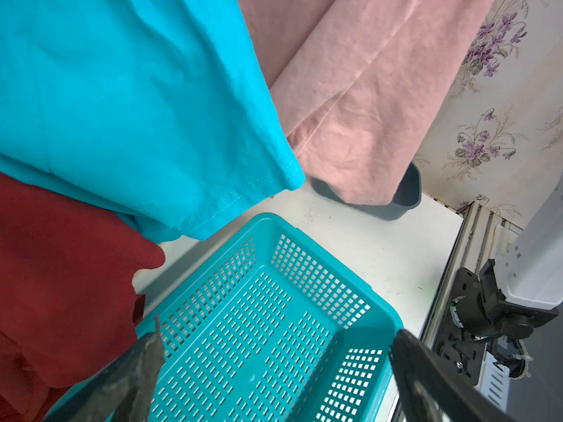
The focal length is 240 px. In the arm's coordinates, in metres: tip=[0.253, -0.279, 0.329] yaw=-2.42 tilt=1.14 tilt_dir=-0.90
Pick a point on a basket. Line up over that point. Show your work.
Basket: pixel (280, 331)
Where the gripper would land: (251, 390)
Offset right in the picture ≈ 0.041 m
Offset up in the picture ≈ 0.074 m
Picture right, in the arm's axes = (cos(yaw), sin(yaw)) = (cos(-2.42), sin(-2.42)) = (-0.751, -0.661)
Picture up, in the arm's axes = (-sin(yaw), cos(yaw)) = (0.661, -0.751)
Move = offset right × picture right + offset up × picture up = 0.041 × (-0.751, -0.661) + 0.074 × (0.661, -0.751) = (0.018, -0.083) m
Target = tip + move = (0.253, -0.279) + (0.018, -0.083) = (0.271, -0.362) m
Length of the move = √(0.018² + (-0.083)²) = 0.085 m
Lined up before the move (within 0.02 m)? 0.085 ≥ 0.02, so no
